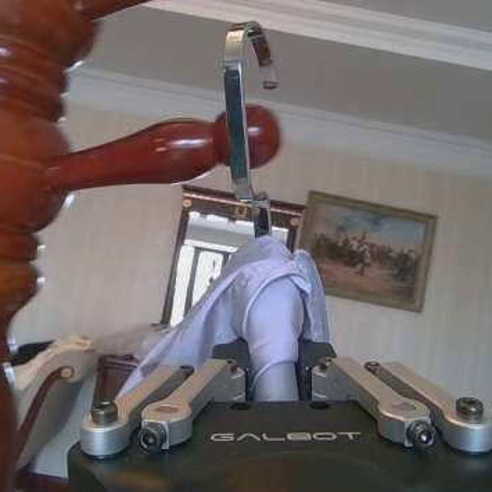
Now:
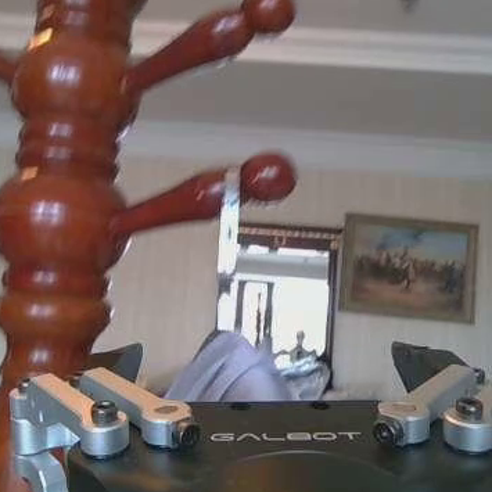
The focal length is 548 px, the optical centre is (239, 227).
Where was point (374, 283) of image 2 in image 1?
[330, 263]
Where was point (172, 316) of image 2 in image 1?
[123, 278]
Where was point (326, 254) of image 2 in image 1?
[285, 229]
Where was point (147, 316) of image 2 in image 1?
[97, 276]
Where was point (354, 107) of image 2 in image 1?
[329, 84]
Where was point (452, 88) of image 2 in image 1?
[430, 76]
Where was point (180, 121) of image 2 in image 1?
[151, 78]
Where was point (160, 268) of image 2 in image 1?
[115, 227]
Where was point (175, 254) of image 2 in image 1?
[132, 215]
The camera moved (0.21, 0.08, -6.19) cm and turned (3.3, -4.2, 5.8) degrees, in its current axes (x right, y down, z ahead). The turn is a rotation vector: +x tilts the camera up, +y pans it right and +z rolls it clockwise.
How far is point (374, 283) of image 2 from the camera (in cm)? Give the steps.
In image 1: (330, 263)
Lens distortion: small
Without the rotation = (330, 263) rotated by (-3.3, 4.2, -5.8) degrees = (377, 284)
Disparity in x = 377 - 374 = 3 px, too small to triangulate
Estimated depth ~ 333.8 cm
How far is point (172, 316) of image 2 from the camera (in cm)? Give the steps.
In image 1: (123, 278)
Lens distortion: small
Without the rotation = (123, 278) rotated by (-3.3, 4.2, -5.8) degrees = (171, 319)
Disparity in y = 319 - 316 = 3 px, too small to triangulate
Estimated depth ~ 336.7 cm
